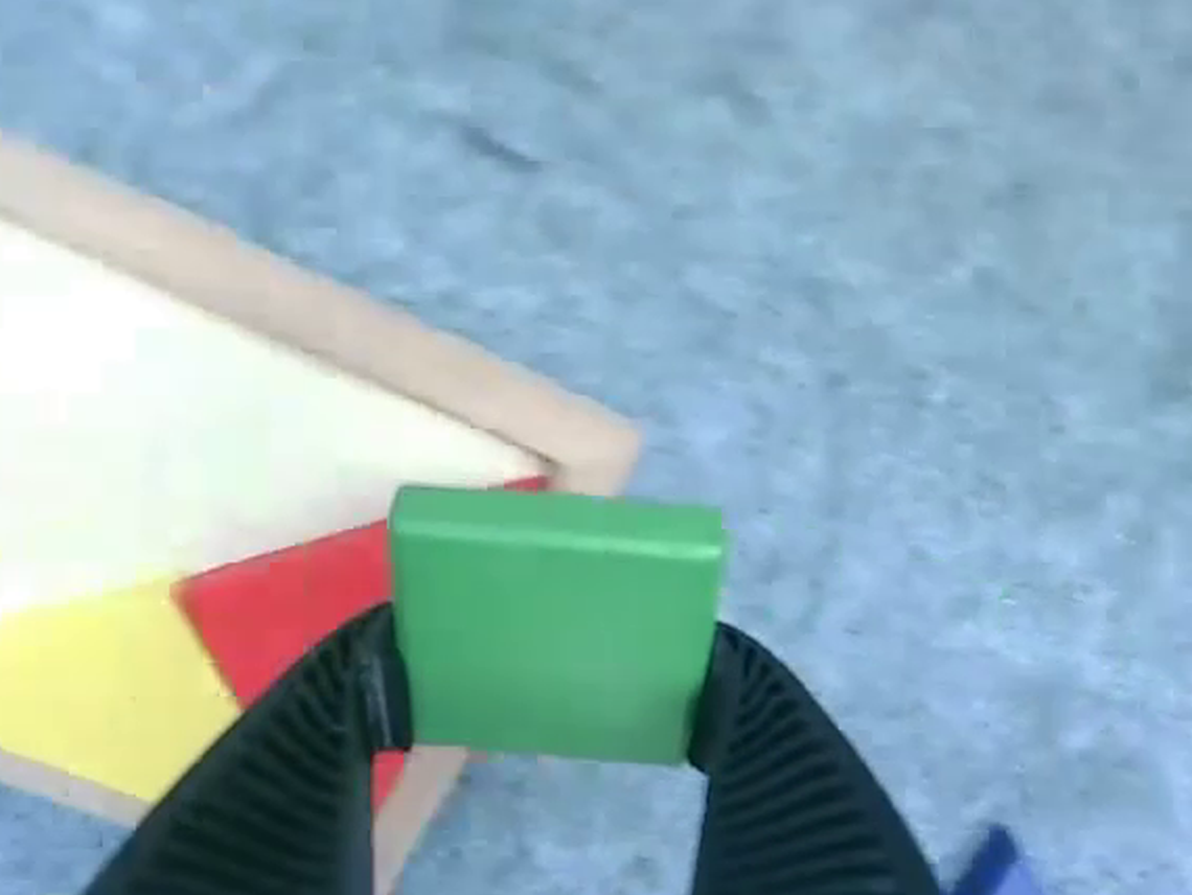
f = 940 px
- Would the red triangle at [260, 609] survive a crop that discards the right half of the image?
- yes
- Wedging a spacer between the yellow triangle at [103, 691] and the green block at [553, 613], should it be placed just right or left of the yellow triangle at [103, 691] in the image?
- right
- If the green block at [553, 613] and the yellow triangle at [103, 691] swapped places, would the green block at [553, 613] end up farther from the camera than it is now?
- yes
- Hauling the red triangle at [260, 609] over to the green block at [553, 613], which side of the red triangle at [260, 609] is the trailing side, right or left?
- left
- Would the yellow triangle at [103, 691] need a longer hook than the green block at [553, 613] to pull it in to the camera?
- yes
